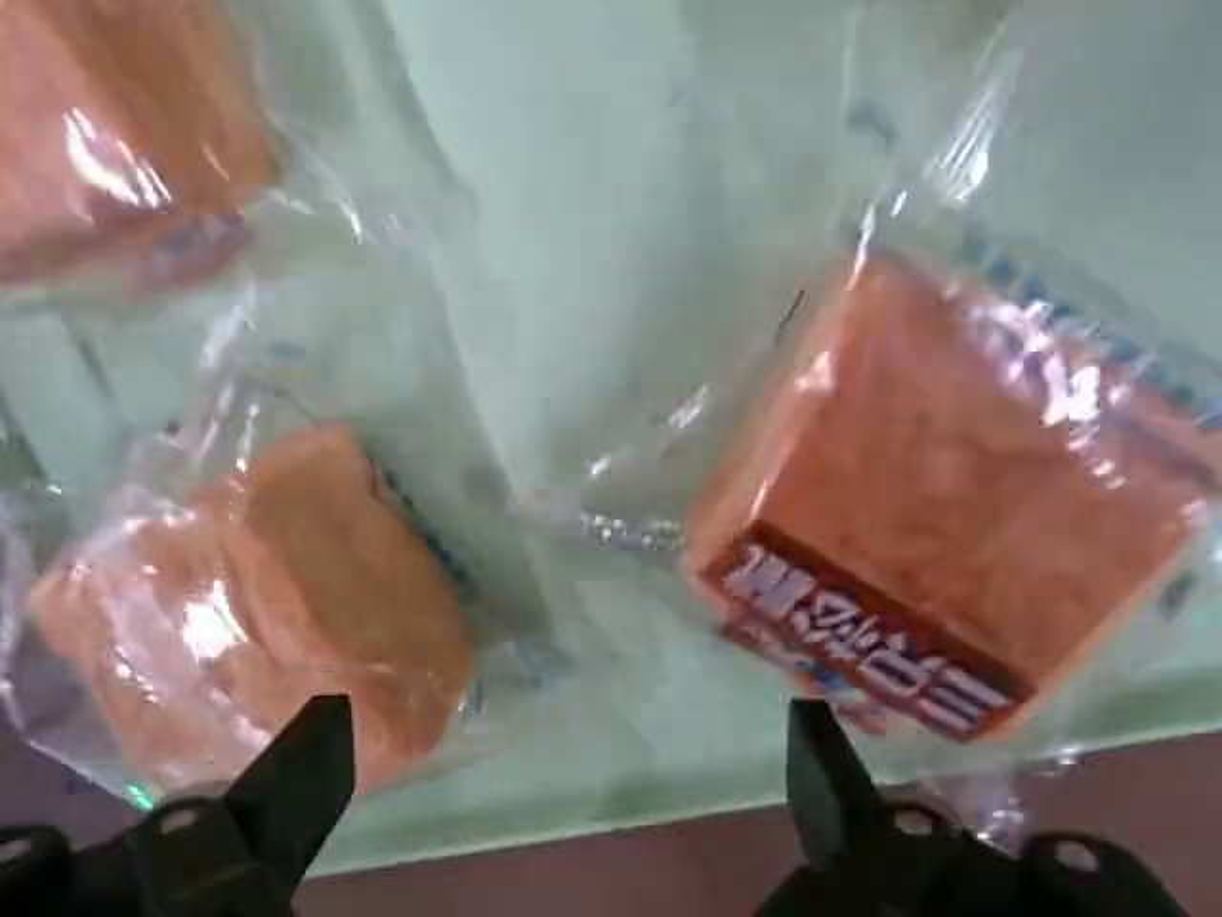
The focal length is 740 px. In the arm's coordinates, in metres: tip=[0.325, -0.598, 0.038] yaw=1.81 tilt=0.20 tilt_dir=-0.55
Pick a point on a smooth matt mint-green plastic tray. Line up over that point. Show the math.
Smooth matt mint-green plastic tray: pixel (638, 148)
Where the gripper would land: (607, 622)
Gap right in the picture ≈ 0.008 m
Gap up in the picture ≈ 0.114 m
Picture right, in the arm's axes = (cos(yaw), sin(yaw)) = (cos(1.81), sin(1.81)) = (-0.237, 0.972)
Picture up, in the arm's axes = (-sin(yaw), cos(yaw)) = (-0.972, -0.237)
Move = gap right × picture right + gap up × picture up = 0.008 × (-0.237, 0.972) + 0.114 × (-0.972, -0.237) = (-0.113, -0.019) m
Goal = tip + move = (0.325, -0.598) + (-0.113, -0.019) = (0.212, -0.617) m
Length of the move = √((-0.113)² + (-0.019)²) = 0.115 m
Already lined up (within 0.02 m)? 0.115 ≥ 0.02, so no
